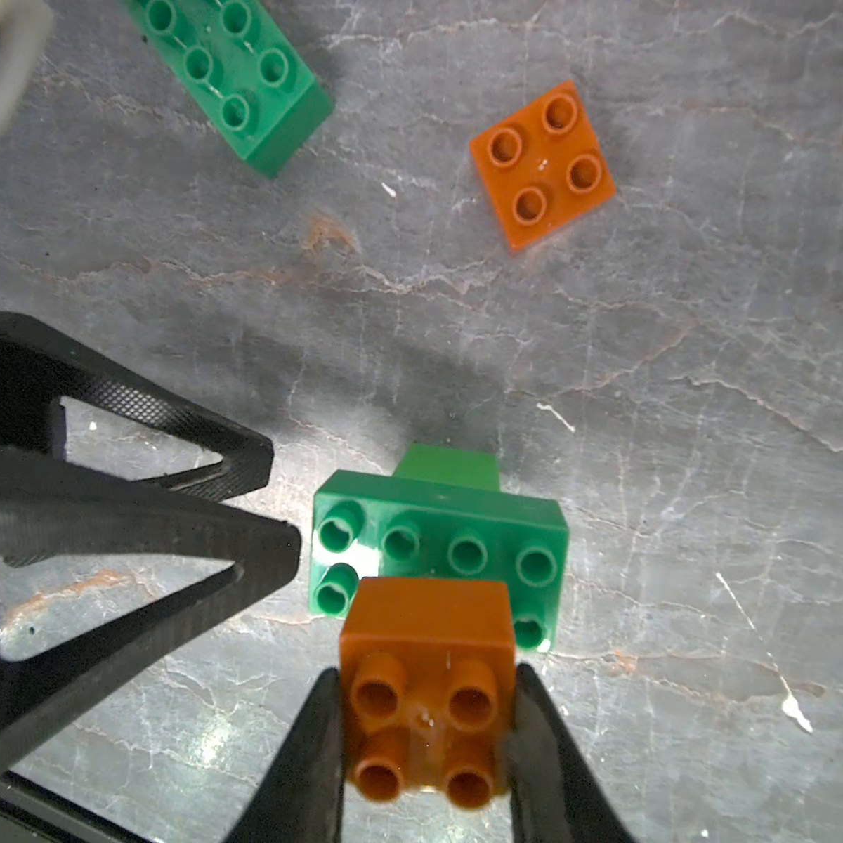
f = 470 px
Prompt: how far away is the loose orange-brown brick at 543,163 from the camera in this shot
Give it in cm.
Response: 13.3

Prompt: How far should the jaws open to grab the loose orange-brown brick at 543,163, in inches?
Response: 1.3

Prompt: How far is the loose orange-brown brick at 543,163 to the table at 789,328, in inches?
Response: 3.7

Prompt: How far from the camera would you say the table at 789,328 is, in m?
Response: 0.150

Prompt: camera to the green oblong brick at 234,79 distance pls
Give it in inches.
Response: 5.5

